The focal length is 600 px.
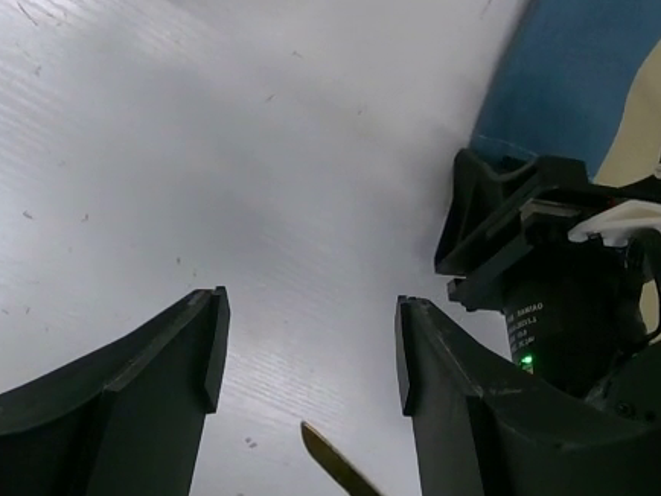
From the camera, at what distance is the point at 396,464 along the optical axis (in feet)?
1.38

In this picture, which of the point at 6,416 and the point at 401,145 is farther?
the point at 401,145

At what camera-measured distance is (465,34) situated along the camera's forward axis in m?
0.33

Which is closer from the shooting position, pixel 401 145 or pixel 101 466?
pixel 101 466

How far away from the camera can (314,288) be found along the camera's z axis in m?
0.35

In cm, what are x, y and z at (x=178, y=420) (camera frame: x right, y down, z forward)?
(-2.9, 3.3, 11.6)

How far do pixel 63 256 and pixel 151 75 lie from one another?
10.1cm

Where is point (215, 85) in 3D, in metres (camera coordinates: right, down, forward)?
(-0.057, -0.080, 0.296)

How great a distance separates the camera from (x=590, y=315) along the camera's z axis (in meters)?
0.24

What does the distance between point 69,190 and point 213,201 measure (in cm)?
7.1

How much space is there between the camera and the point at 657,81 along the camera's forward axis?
14.72 inches

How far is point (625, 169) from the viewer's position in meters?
0.39

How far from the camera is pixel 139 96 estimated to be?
286 millimetres

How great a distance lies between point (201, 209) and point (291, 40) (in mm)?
98

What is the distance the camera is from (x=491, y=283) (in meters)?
0.28

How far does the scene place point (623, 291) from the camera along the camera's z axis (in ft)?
0.80

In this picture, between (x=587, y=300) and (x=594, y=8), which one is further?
(x=594, y=8)

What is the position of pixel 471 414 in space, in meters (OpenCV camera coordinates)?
(0.018, 0.022, 0.078)

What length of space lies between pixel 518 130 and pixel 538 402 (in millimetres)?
297

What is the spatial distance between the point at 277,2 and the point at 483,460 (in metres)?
0.27

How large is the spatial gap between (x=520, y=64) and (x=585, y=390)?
0.19m

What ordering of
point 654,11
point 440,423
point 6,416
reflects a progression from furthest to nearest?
point 654,11 > point 440,423 > point 6,416

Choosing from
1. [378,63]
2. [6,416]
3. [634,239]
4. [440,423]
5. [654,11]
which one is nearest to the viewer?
[6,416]
